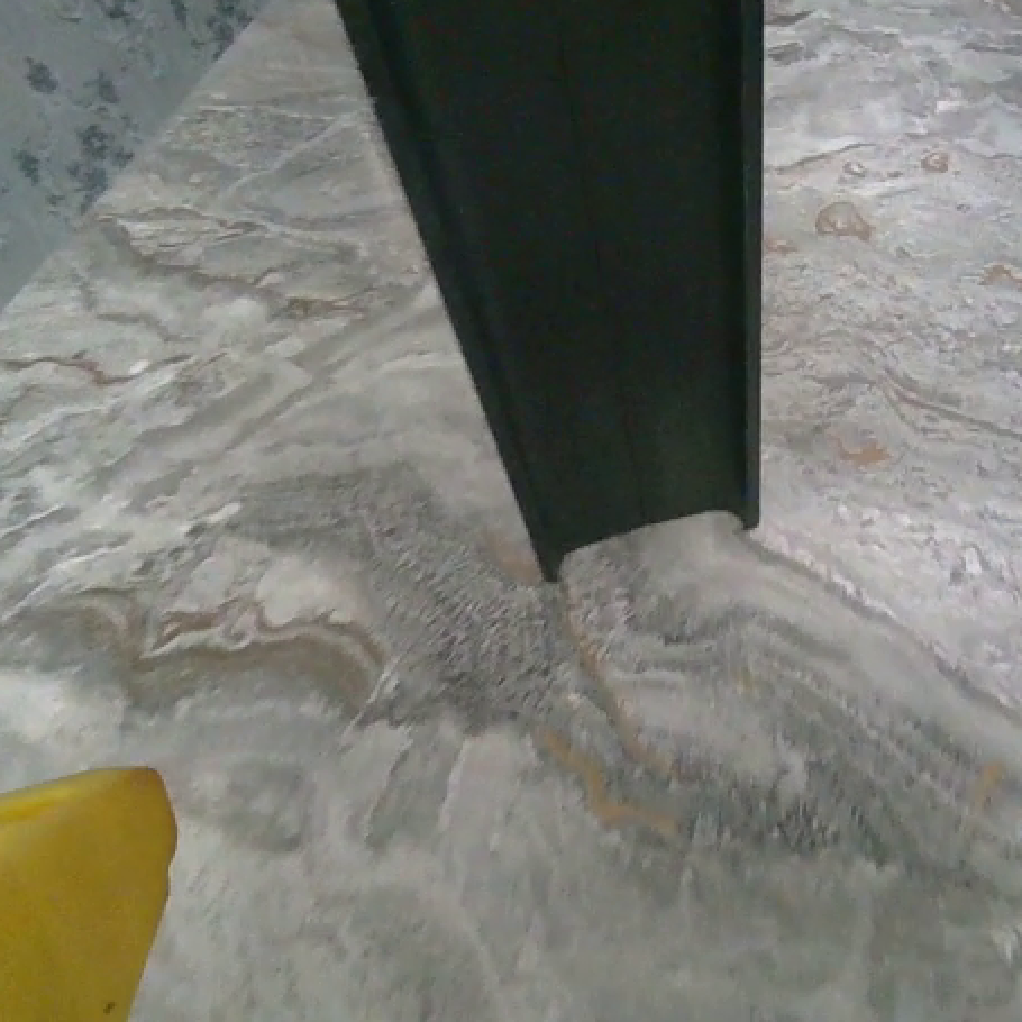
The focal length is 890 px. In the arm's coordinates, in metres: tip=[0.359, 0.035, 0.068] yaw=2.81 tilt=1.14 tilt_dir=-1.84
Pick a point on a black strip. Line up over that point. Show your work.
Black strip: pixel (580, 236)
Where the gripper would land: (645, 932)
Offset right in the picture ≈ 0.000 m
Offset up in the picture ≈ 0.068 m
Picture right, in the arm's axes = (cos(yaw), sin(yaw)) = (cos(2.81), sin(2.81)) = (-0.946, 0.326)
Picture up, in the arm's axes = (-sin(yaw), cos(yaw)) = (-0.326, -0.946)
Move = offset right × picture right + offset up × picture up = 0.000 × (-0.946, 0.326) + 0.068 × (-0.326, -0.946) = (-0.022, -0.064) m
Target = tip + move = (0.359, 0.035) + (-0.022, -0.064) = (0.337, -0.029) m
Length of the move = √((-0.022)² + (-0.064)²) = 0.068 m
Lined up already (within 0.02 m)? 0.068 ≥ 0.02, so no
